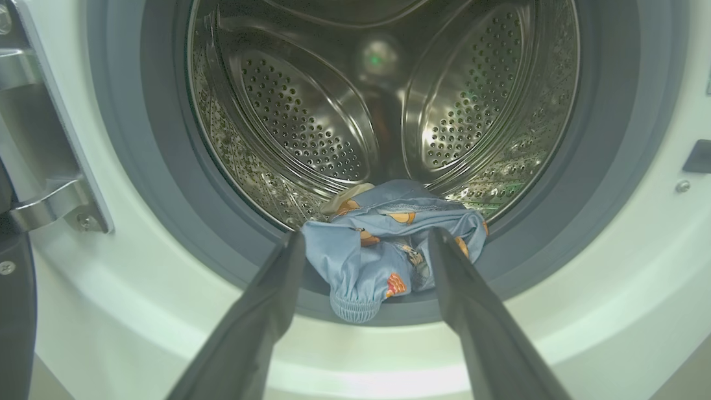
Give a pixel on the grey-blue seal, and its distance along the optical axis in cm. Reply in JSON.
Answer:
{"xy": [608, 148], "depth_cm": 18.9}

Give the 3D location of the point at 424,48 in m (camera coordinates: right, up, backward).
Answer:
(0.107, 0.231, -0.474)

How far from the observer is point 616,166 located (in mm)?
187

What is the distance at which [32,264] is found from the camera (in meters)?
0.189

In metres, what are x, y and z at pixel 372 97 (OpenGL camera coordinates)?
(0.030, 0.168, -0.521)

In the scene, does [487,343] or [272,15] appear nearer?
[487,343]

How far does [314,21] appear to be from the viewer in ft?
1.551

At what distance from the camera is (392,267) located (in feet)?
0.789

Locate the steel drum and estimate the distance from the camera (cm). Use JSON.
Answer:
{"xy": [362, 83], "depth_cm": 51.3}

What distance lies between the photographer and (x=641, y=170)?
0.188m

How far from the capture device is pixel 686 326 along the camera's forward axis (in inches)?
9.27

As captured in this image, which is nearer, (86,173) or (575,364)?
(86,173)

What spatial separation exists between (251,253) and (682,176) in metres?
0.310

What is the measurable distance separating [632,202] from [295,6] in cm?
47.5

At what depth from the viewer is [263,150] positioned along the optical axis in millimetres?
555

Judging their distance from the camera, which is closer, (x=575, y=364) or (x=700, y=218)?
(x=700, y=218)

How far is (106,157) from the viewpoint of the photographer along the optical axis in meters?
0.200

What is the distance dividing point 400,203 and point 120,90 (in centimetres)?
22.2

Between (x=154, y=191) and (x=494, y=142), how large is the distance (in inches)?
18.94
